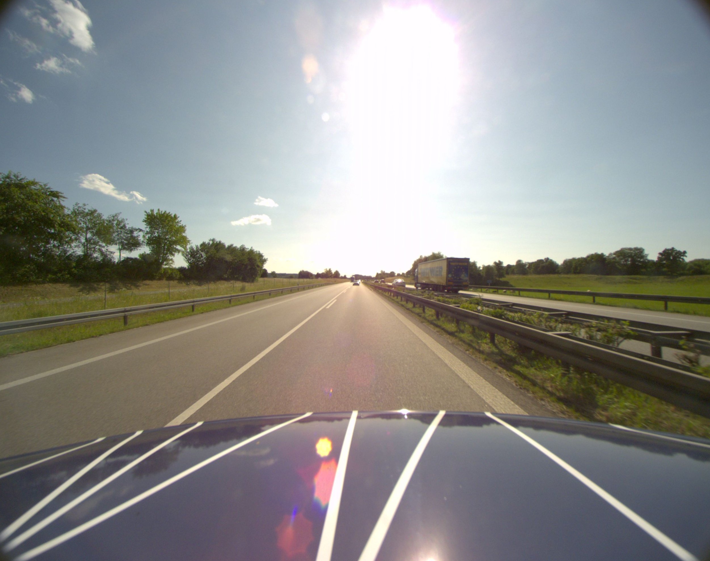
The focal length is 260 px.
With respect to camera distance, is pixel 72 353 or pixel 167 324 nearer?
pixel 72 353

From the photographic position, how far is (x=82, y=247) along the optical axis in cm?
3188

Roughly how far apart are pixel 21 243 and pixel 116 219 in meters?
12.6

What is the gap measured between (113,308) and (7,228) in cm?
1982

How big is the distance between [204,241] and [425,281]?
169 ft

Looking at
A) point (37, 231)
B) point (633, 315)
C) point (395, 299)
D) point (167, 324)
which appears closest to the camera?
point (167, 324)

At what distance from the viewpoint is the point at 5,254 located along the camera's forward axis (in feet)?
83.1

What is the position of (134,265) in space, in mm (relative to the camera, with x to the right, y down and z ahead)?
(-33386, -2278, 39222)

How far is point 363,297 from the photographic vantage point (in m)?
24.0

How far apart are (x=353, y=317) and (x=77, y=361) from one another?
8177 millimetres

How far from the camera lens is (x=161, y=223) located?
145ft

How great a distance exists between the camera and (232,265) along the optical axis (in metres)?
71.0

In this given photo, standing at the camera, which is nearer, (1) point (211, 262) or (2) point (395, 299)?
(2) point (395, 299)

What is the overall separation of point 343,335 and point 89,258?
41672 mm

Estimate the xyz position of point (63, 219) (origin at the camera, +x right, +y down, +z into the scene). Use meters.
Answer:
(-32.20, -6.74, 28.65)

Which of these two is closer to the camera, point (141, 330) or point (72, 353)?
point (72, 353)

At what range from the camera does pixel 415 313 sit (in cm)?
1189

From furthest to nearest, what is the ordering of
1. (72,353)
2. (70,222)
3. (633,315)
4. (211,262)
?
(211,262) → (70,222) → (633,315) → (72,353)

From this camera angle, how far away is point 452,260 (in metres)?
27.3

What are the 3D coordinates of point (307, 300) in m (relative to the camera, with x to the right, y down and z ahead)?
(-3.94, 1.67, 21.34)

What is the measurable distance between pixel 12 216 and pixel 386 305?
37.2 meters

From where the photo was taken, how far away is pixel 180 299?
21.3m

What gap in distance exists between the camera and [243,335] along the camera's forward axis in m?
8.06
